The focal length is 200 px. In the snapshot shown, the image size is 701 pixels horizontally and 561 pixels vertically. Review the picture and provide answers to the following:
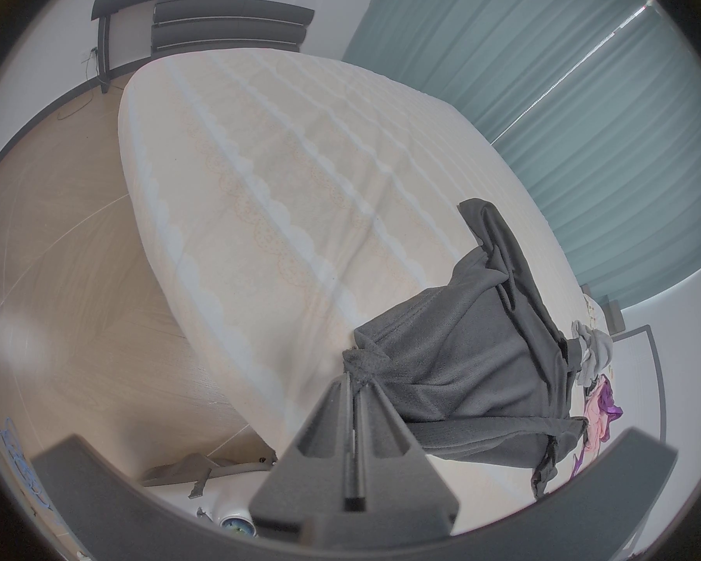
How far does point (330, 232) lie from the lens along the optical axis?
0.156 m

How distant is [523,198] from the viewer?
25.22 inches

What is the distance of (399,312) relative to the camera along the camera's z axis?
0.152 m

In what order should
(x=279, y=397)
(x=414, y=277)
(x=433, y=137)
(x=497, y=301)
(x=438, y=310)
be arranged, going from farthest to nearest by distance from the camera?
1. (x=433, y=137)
2. (x=497, y=301)
3. (x=414, y=277)
4. (x=438, y=310)
5. (x=279, y=397)

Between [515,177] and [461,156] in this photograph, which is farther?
[515,177]

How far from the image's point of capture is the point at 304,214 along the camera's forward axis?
15.2cm

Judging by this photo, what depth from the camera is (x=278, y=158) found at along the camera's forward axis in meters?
0.160

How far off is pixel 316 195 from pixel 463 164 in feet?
1.324

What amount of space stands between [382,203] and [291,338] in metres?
0.154

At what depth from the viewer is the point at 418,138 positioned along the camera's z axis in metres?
0.318

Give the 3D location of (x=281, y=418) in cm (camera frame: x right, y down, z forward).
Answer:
(-4.2, 8.4, 10.4)

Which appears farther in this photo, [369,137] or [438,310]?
[369,137]

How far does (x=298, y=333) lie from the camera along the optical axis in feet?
0.395

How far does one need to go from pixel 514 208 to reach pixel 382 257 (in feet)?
1.858

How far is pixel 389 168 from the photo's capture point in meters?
0.227

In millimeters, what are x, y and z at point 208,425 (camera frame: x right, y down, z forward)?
(-337, 343, 351)

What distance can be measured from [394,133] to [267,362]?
0.358 metres

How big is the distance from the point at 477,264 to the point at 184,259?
0.293 m

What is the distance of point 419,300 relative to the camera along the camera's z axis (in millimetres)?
165

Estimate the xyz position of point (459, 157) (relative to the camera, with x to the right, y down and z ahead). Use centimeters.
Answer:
(25.6, -28.8, 38.7)

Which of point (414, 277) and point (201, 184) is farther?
point (414, 277)

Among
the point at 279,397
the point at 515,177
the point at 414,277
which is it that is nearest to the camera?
the point at 279,397

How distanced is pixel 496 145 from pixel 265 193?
1684 millimetres
